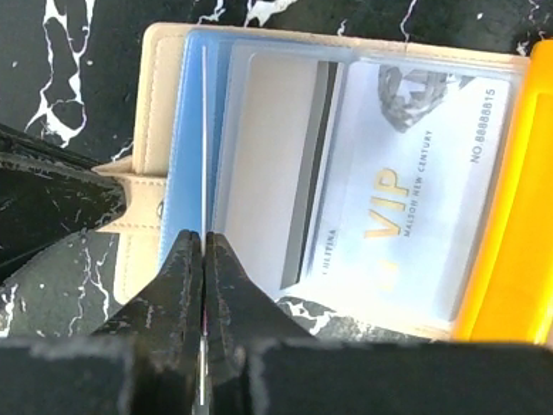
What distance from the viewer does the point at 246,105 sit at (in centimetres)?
18.3

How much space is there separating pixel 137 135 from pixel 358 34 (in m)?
0.091

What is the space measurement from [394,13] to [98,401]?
0.641ft

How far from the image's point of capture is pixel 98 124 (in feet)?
0.776

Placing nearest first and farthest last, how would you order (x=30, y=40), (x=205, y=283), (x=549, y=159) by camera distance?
(x=205, y=283) < (x=549, y=159) < (x=30, y=40)

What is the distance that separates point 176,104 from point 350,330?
11.9cm

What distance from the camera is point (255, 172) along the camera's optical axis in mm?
194

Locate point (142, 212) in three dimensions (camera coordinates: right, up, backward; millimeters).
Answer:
(-44, -2, -180)

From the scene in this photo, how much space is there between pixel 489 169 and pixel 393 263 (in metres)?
0.045

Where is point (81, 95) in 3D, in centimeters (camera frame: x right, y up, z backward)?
(-8.6, 4.9, -23.5)

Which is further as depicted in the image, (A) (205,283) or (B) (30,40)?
(B) (30,40)

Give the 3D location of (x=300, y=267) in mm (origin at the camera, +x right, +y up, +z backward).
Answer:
(9, -23, -219)

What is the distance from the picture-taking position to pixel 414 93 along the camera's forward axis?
0.193 meters

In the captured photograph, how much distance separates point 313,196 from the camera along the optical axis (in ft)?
0.695

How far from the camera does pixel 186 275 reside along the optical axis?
0.362ft

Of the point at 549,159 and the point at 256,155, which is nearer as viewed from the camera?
the point at 549,159

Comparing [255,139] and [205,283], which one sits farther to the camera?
[255,139]

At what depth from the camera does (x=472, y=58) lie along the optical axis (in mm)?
192

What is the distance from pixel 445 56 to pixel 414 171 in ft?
0.131

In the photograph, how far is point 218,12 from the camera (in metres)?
0.215

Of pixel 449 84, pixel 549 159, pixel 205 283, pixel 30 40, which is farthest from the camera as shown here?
pixel 30 40

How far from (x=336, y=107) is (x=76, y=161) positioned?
0.094 m

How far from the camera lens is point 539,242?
0.171 metres
